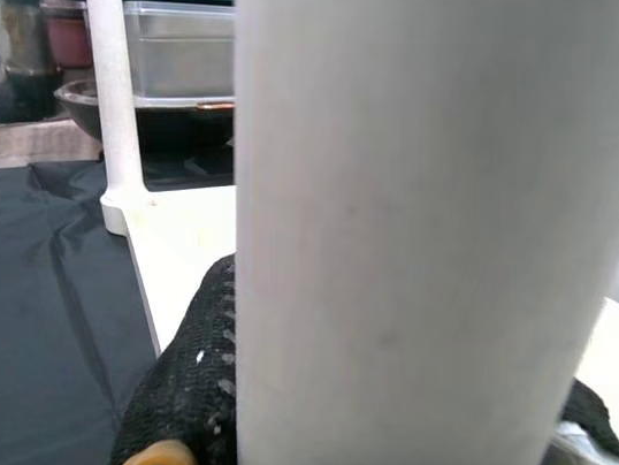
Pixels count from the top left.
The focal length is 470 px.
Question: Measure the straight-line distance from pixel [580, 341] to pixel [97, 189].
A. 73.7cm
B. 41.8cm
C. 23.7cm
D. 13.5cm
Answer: B

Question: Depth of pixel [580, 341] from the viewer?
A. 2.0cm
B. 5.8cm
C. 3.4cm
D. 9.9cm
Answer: B

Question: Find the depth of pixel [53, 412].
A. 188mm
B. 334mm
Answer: A

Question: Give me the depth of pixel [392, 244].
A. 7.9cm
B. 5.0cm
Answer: B

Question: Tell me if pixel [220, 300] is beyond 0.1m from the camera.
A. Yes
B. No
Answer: B

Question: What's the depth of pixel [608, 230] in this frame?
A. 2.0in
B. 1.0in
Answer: A

